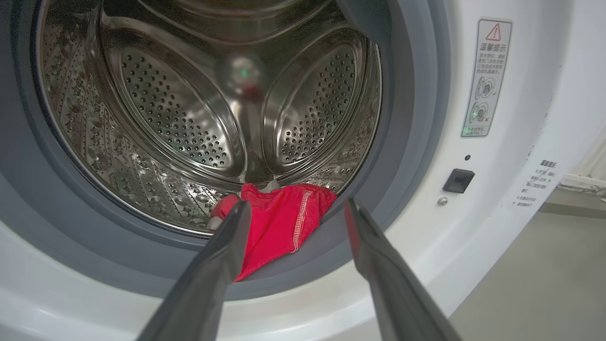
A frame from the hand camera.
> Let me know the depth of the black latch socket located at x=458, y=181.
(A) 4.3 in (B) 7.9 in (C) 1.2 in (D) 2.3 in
B
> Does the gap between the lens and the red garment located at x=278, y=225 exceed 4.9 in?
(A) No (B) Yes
B
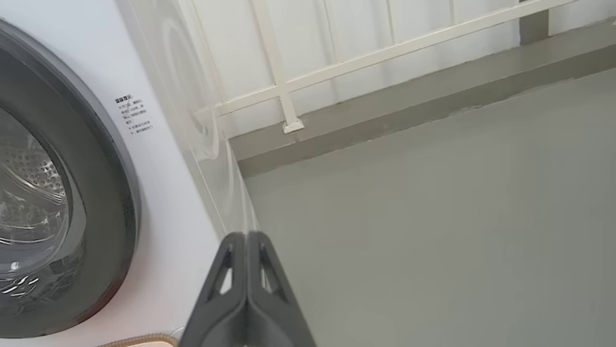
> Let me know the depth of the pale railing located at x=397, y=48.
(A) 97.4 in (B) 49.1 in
B
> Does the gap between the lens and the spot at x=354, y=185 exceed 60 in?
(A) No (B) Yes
A
